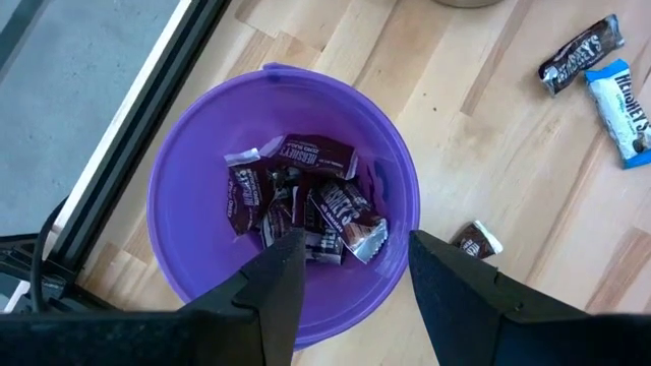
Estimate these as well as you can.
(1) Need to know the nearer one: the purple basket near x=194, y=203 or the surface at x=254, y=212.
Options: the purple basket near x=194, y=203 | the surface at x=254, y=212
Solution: the purple basket near x=194, y=203
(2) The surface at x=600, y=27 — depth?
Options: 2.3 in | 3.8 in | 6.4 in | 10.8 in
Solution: 10.8 in
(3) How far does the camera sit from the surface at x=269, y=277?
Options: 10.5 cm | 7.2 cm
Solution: 7.2 cm
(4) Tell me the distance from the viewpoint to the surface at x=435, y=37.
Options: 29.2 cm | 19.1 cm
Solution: 29.2 cm
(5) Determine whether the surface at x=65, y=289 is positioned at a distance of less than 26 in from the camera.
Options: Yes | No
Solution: Yes
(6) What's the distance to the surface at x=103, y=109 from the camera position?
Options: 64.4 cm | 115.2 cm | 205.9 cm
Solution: 115.2 cm
